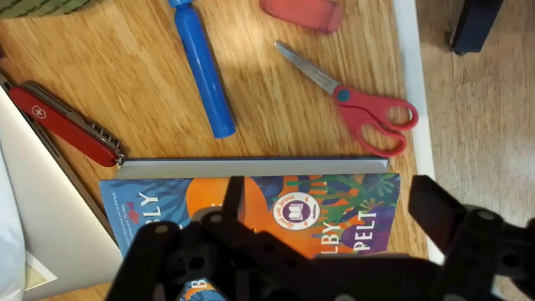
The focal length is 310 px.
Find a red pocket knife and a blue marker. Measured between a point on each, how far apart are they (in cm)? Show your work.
Red pocket knife: pixel (78, 131), depth ~ 24.0 cm
Blue marker: pixel (186, 18), depth ~ 20.6 cm
Difference in the image plane ~ 11.9 cm
Depth difference = 24.0 - 20.6 = 3.4 cm
Distance = sqrt(difference in the image plane**2 + depth difference**2) = sqrt(11.9**2 + 3.4**2) = 12.4 cm
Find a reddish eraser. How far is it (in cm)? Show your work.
Location: (314, 14)
Edge pixels: (273, 16), (342, 16)
Size in the image = 342 - 273 = 69 px
True size ~ 4.7 cm
Distance = focal length * true size / size in the image = 310 * 4.7 / 69 = 21.1 cm
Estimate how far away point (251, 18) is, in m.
0.218
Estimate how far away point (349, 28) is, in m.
0.221
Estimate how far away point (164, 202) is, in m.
0.242
